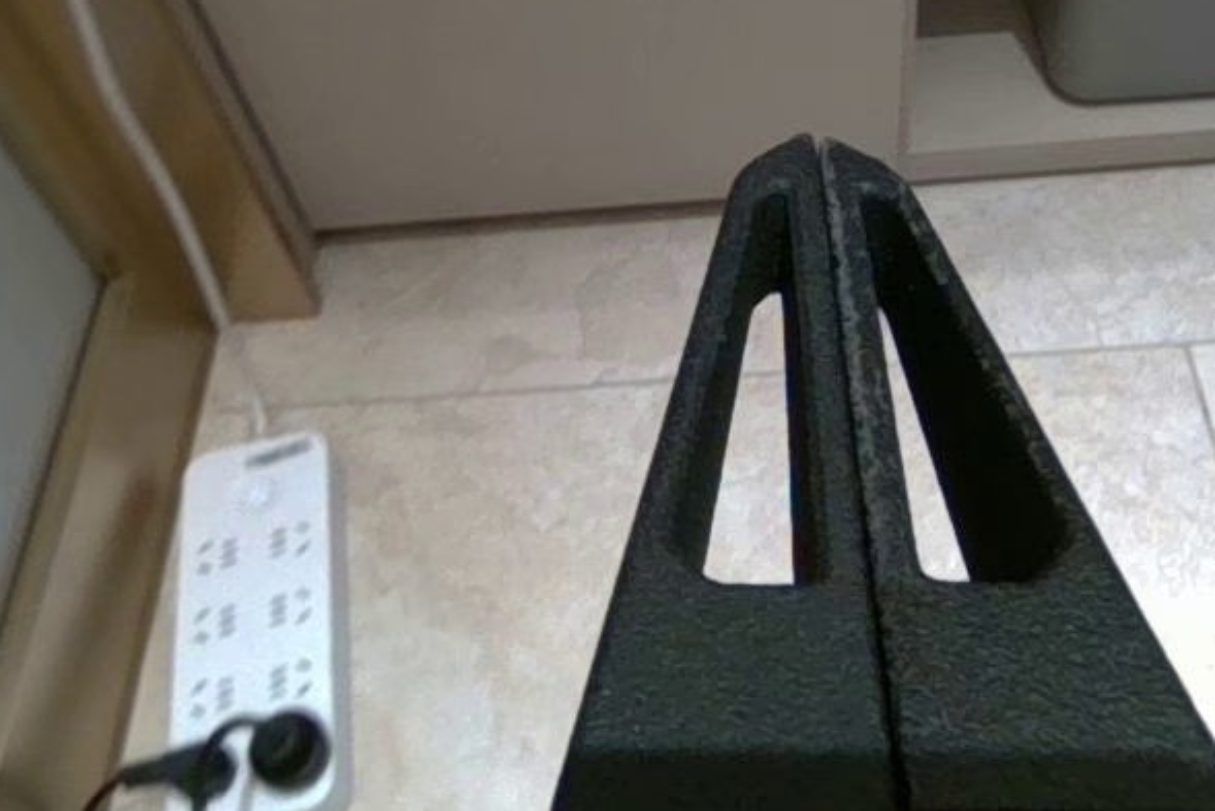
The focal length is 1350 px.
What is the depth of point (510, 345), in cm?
90.9
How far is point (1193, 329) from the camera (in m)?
0.87
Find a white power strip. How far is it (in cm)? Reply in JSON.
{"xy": [256, 655], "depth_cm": 74.7}
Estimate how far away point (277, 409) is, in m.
0.90
